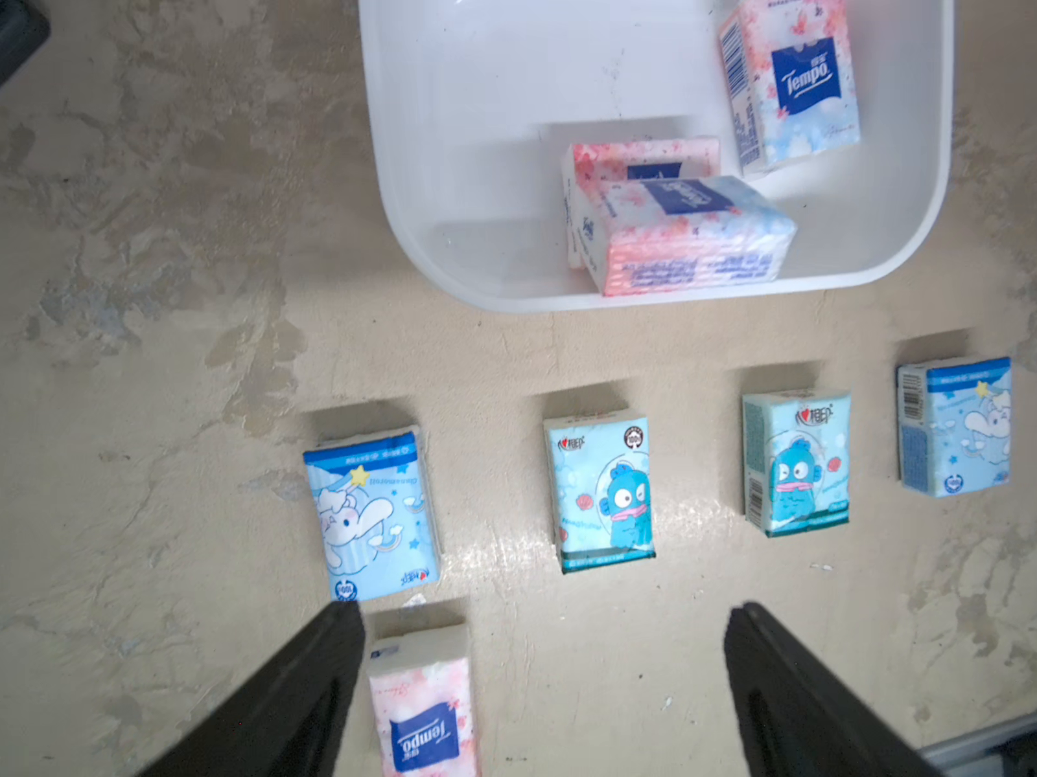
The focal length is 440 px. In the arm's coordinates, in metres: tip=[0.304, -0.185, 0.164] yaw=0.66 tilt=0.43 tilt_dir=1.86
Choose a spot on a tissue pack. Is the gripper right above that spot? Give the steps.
Tissue pack: at (795, 425)
Going straight down, the gripper lands at: (504, 455)
Offset right in the picture ≈ 0.153 m
Offset up in the picture ≈ 0.016 m
Picture right, in the arm's axes = (cos(yaw), sin(yaw)) = (cos(0.66), sin(0.66)) = (0.790, 0.613)
Picture up, in the arm's axes = (-sin(yaw), cos(yaw)) = (-0.613, 0.790)
Move = offset right · picture right + offset up · picture up = 0.153 · (0.790, 0.613) + 0.016 · (-0.613, 0.790) = (0.111, 0.106) m
New position = tip + move = (0.304, -0.185) + (0.111, 0.106) = (0.415, -0.079) m
Distance to move = √(0.111² + 0.106²) = 0.153 m
Lined up (within 0.02 m)? 0.153 ≥ 0.02, so no
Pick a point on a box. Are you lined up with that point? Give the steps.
Box: at (955, 395)
Going straight down, the gripper lands at: (504, 455)
Offset right in the picture ≈ 0.256 m
Offset up in the picture ≈ 0.029 m
Picture right, in the arm's axes = (cos(yaw), sin(yaw)) = (cos(0.66), sin(0.66)) = (0.790, 0.613)
Picture up, in the arm's axes = (-sin(yaw), cos(yaw)) = (-0.613, 0.790)
Move = offset right · picture right + offset up · picture up = 0.256 · (0.790, 0.613) + 0.029 · (-0.613, 0.790) = (0.184, 0.180) m
New position = tip + move = (0.304, -0.185) + (0.184, 0.180) = (0.488, -0.005) m
Distance to move = √(0.184² + 0.180²) = 0.257 m
Lined up (within 0.02 m)? 0.257 ≥ 0.02, so no
